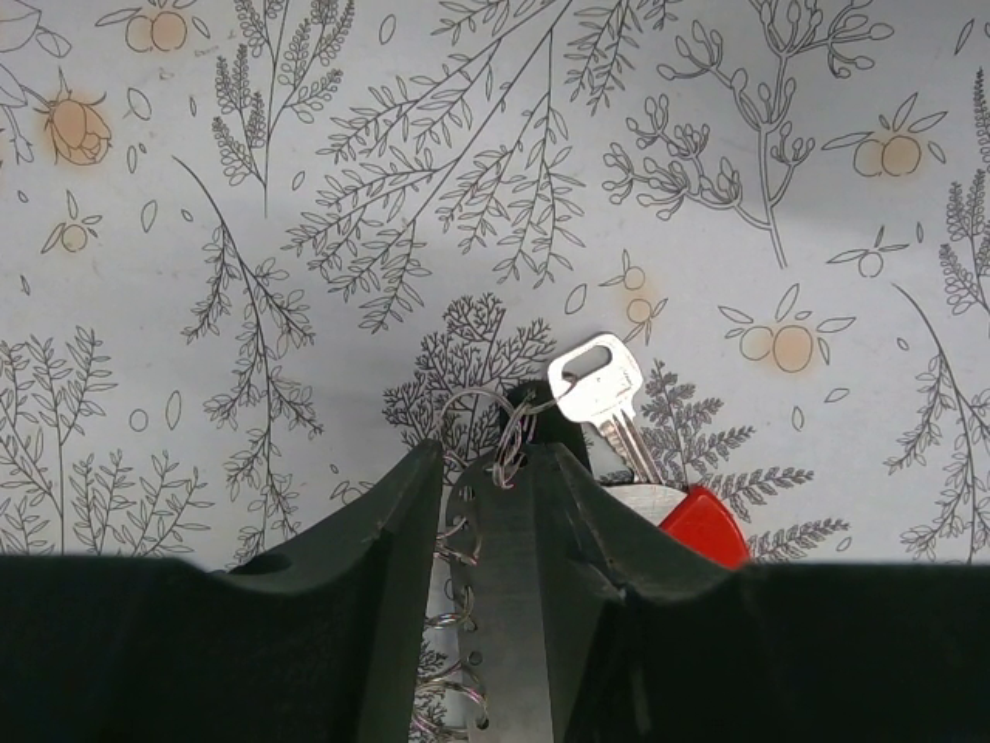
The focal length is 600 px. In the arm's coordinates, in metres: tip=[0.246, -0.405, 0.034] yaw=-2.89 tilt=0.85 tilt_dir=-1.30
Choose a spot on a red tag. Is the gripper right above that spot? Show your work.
Red tag: at (703, 525)
Where the gripper would land: (486, 442)
Gap right in the picture ≈ 0.059 m
Gap up in the picture ≈ -0.022 m
Picture right, in the arm's axes = (cos(yaw), sin(yaw)) = (cos(-2.89), sin(-2.89)) = (-0.969, -0.249)
Picture up, in the arm's axes = (-sin(yaw), cos(yaw)) = (0.249, -0.969)
Move = gap right × picture right + gap up × picture up = 0.059 × (-0.969, -0.249) + (-0.022) × (0.249, -0.969) = (-0.063, 0.007) m
Goal = tip + move = (0.246, -0.405) + (-0.063, 0.007) = (0.183, -0.398) m
Distance to move = √((-0.063)² + 0.007²) = 0.063 m
Lined up (within 0.02 m)? 0.063 ≥ 0.02, so no
